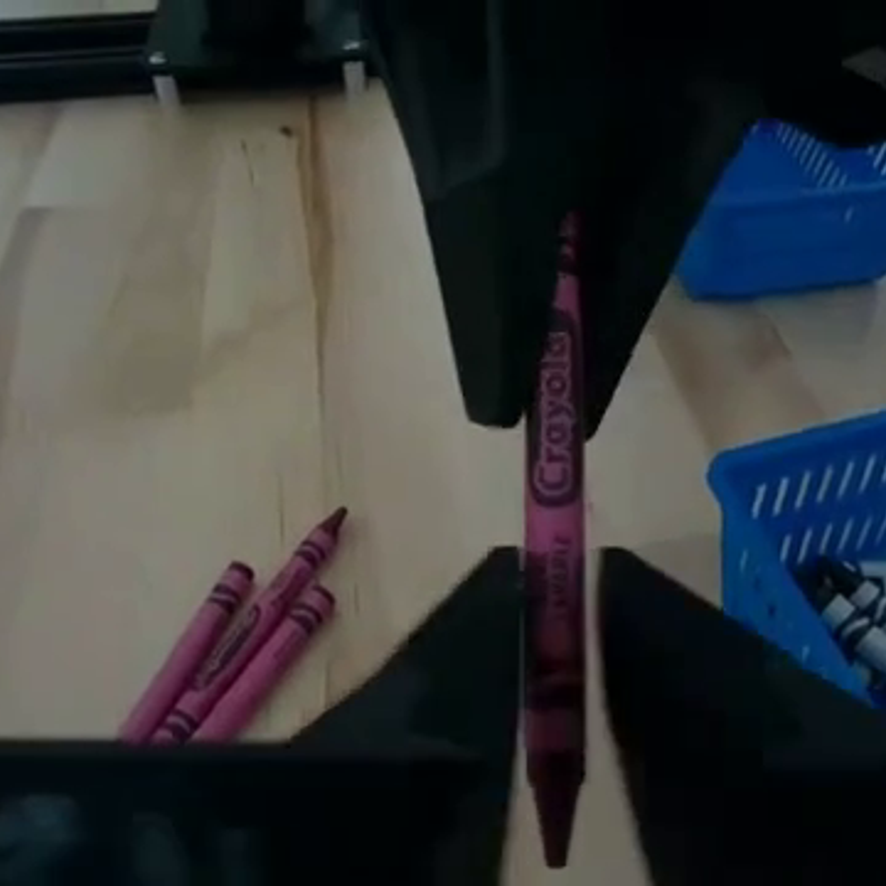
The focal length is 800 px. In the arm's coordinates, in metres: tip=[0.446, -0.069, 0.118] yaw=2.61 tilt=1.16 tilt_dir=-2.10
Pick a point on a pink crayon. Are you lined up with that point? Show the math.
Pink crayon: at (554, 468)
Where the gripper would land, going straight down: (566, 589)
Error right in the image ~ -0.001 m
Error up in the image ~ 0.010 m
Image right, in the arm's axes = (cos(yaw), sin(yaw)) = (cos(2.61), sin(2.61)) = (-0.862, 0.507)
Image up, in the arm's axes = (-sin(yaw), cos(yaw)) = (-0.507, -0.862)
Move = error right * image right + error up * image up = -0.001 * (-0.862, 0.507) + 0.010 * (-0.507, -0.862) = (-0.004, -0.009) m
Target = tip + move = (0.446, -0.069) + (-0.004, -0.009) = (0.442, -0.078) m
Length of the move = sqrt((-0.004)**2 + (-0.009)**2) = 0.010 m
Lined up (within 0.02 m)? 0.010 < 0.02, so yes
